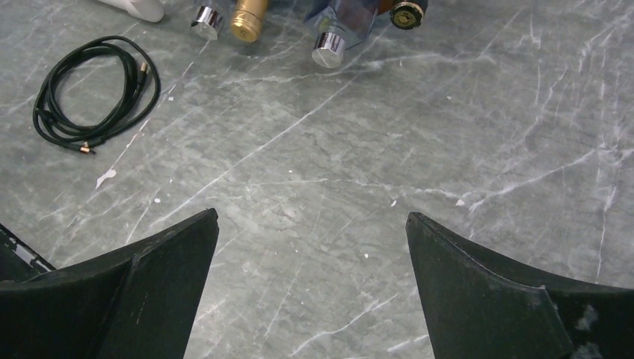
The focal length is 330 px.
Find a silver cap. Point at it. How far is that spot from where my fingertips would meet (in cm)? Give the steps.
Where the fingertips would meet: pixel (310, 218), depth ≈ 14.9 cm
Silver cap: pixel (329, 50), depth ≈ 34.3 cm
Ahead = object depth - fingertip depth = 34.3 - 14.9 = 19.4 cm
Right of the fingertips ≈ 1.3 cm
Down from the fingertips ≈ -15.4 cm
Distance = √(ahead² + right² + down²) = √(19.4² + 1.3² + (-15.4)²) = 24.8 cm
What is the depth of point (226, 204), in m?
0.40
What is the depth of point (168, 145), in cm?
42.5
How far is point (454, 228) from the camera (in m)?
0.36
